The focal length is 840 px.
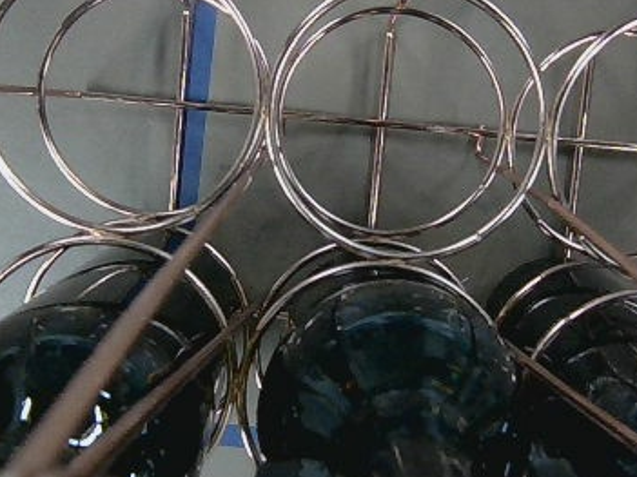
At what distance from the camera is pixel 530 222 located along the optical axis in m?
0.365

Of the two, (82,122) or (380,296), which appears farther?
(82,122)

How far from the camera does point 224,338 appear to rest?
0.871 ft

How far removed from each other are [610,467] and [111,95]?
0.250 m

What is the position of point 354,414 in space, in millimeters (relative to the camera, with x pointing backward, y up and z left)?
(-197, -41, -9)

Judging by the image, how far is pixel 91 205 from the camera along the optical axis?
370 mm

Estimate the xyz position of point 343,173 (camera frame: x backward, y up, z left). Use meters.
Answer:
(-0.366, 0.029, -0.011)

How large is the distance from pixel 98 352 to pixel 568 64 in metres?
0.240

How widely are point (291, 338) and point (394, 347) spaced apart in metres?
0.033

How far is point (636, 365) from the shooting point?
0.765ft

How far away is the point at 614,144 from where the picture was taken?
0.360 meters

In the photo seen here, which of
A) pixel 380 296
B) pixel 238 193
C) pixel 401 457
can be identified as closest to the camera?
pixel 401 457

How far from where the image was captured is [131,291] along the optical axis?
263mm

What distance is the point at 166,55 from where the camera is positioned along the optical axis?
1.186ft

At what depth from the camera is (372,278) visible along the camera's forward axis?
0.261m

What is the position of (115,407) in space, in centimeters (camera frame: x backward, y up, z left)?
(-21.2, -4.2, 5.0)

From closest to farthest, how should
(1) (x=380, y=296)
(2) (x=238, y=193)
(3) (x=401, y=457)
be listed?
1. (3) (x=401, y=457)
2. (1) (x=380, y=296)
3. (2) (x=238, y=193)

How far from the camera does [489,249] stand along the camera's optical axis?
367mm

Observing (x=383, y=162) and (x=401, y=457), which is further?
(x=383, y=162)

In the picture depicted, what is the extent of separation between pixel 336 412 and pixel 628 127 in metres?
0.225

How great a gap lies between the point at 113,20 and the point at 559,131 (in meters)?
0.199

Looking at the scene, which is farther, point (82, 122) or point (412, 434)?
point (82, 122)

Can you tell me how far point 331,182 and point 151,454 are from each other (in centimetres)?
17.9
